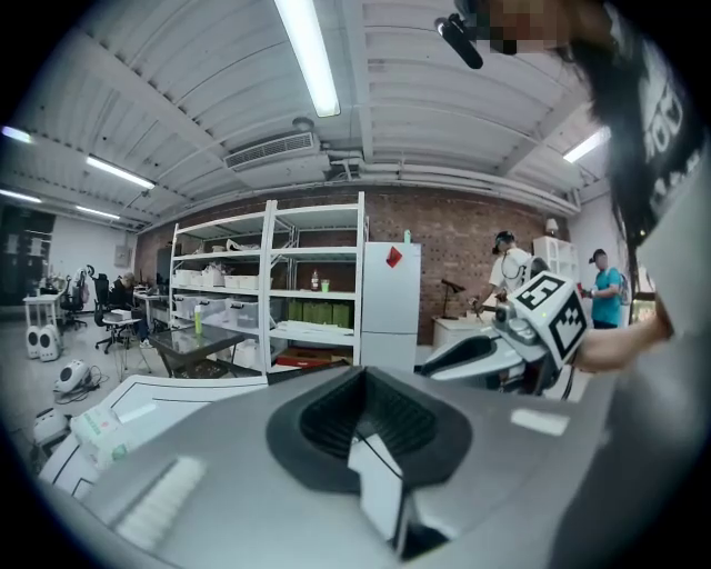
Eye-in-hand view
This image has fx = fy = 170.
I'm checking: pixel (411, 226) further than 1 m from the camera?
Yep

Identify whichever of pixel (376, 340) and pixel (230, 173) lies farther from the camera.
pixel (230, 173)

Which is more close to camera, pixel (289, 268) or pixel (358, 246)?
pixel (358, 246)

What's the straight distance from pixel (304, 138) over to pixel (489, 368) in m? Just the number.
2.30

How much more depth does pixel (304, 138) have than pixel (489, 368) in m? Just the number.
1.34

